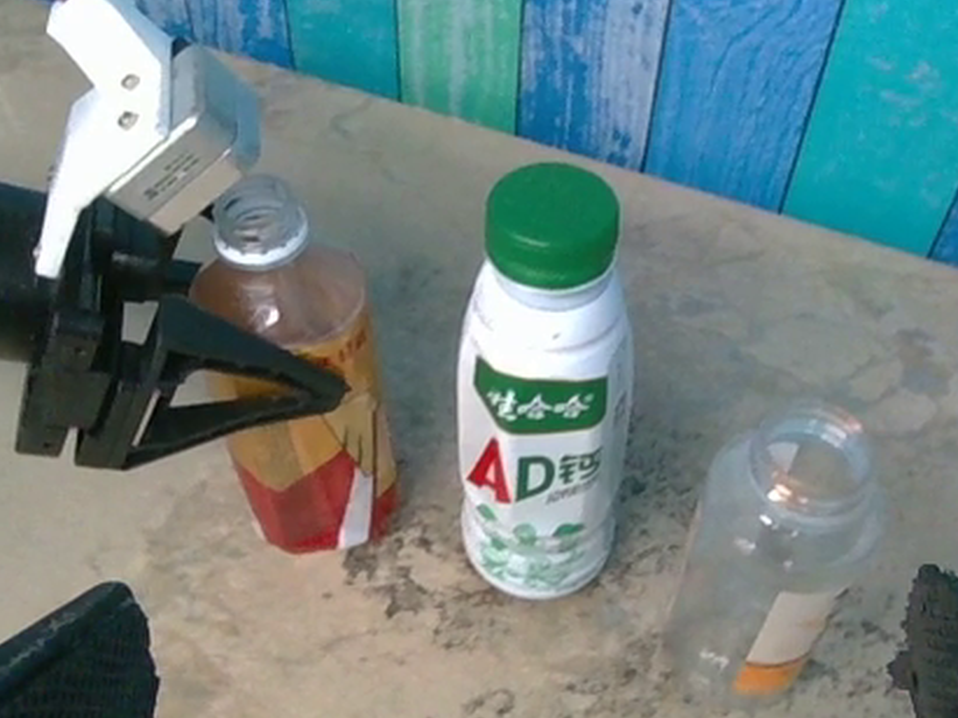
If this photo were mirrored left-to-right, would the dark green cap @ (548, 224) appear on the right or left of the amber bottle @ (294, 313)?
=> left
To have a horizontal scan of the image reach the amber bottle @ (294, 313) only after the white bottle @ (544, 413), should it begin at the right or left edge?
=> right
